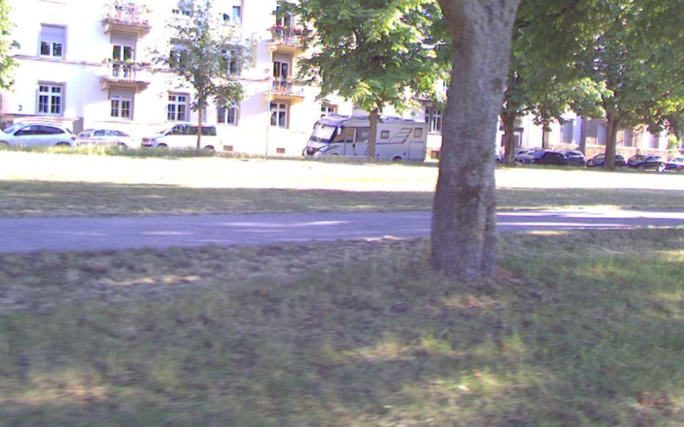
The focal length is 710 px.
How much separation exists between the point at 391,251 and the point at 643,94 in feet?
138

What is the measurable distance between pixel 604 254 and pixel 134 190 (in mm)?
8528

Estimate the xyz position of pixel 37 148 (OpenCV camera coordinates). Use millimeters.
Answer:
(-12138, -2446, 26877)

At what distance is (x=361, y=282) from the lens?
5.97m

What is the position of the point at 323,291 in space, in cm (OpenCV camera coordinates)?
(-16, 60, 573)

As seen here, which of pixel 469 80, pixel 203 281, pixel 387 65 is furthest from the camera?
pixel 387 65

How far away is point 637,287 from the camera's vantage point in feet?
23.0

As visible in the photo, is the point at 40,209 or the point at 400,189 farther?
the point at 400,189

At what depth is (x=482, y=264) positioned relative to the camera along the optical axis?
21.6ft

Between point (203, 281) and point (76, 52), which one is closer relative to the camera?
point (203, 281)

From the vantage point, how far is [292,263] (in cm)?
665

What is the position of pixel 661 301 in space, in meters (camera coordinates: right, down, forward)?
(2.74, 0.73, 6.56)

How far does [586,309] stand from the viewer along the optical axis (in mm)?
6088

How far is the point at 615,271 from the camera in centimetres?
749

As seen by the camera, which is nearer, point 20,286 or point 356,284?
point 20,286

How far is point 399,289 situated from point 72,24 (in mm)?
39417

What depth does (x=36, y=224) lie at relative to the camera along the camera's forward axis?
749 centimetres

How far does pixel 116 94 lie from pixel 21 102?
19.0 ft

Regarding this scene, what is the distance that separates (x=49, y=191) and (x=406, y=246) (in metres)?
7.12

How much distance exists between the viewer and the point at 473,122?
6238 mm

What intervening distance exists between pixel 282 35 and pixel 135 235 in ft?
137

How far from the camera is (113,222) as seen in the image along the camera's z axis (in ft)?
27.2

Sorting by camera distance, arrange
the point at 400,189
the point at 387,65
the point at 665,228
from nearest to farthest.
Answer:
the point at 665,228
the point at 400,189
the point at 387,65
